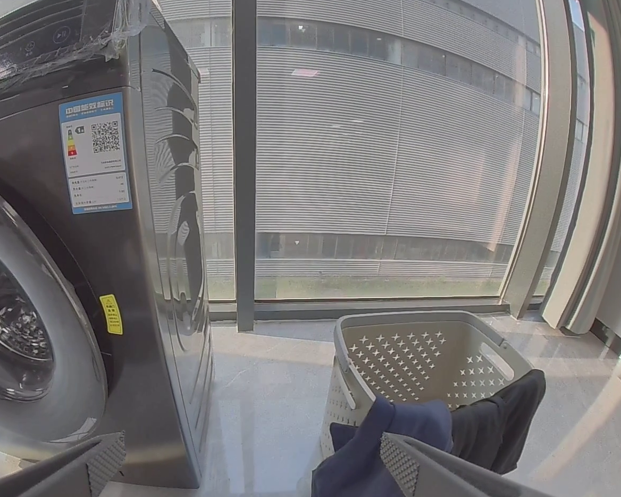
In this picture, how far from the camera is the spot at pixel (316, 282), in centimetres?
~121.9 centimetres
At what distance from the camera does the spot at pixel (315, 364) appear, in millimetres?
~902 millimetres
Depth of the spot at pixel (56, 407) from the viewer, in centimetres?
~24.7 centimetres
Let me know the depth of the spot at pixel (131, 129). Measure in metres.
~0.211 metres
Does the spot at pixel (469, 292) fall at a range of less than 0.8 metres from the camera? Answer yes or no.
no
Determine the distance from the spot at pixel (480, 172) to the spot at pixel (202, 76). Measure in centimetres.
~122.2 centimetres
